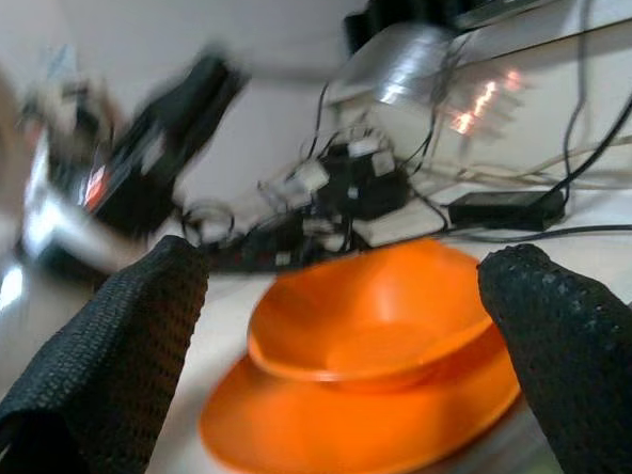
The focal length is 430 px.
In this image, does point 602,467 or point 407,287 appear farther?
point 407,287

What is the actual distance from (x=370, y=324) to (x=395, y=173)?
14.96 inches

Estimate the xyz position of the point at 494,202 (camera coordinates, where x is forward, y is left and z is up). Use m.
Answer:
(0.524, -0.221, 0.043)

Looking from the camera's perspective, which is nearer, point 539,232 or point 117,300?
point 117,300

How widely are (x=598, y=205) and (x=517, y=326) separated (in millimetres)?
462

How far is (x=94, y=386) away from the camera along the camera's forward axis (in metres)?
0.059

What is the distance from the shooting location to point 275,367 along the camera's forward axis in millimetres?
283

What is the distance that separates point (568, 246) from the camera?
1.400 ft

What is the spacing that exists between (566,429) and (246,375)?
0.969 ft

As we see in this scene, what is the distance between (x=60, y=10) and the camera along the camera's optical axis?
70.9cm

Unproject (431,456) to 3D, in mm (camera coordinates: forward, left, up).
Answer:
(222, -60, -113)

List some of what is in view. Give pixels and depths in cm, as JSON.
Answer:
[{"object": "orange bowl", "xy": [374, 317], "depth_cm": 37.8}]

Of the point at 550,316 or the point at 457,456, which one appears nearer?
the point at 550,316

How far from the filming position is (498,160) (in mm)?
567

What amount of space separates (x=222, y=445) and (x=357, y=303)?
168 mm

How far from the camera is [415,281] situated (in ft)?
1.209

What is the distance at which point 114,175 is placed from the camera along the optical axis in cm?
21.7

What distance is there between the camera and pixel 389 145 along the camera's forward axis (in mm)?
737
